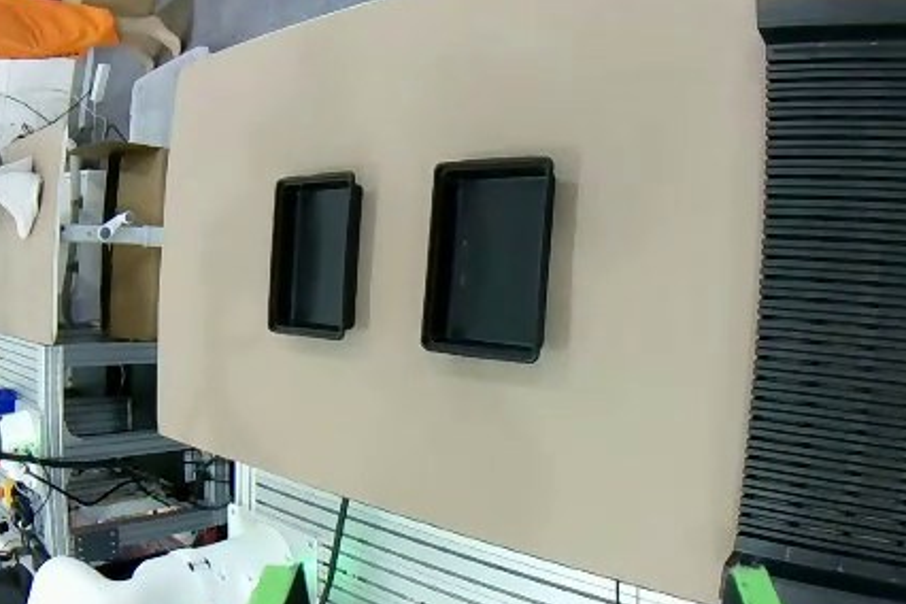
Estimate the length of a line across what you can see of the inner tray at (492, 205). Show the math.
True span: about 19.2 cm
Edge pixels: (480, 359), (497, 159)
Span in the image = sqrt((497 - 480)^2 + (359 - 159)^2) = 201 px
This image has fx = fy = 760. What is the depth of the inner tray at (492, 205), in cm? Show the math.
Depth = focal length * true span / span in the image = 760 * 19.2 / 201 = 72.6 cm
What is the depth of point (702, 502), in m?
0.630
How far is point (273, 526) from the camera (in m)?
1.179
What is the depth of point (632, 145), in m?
0.651
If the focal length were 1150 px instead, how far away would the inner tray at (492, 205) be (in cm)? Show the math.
Depth = focal length * true span / span in the image = 1150 * 19.2 / 201 = 109.9 cm
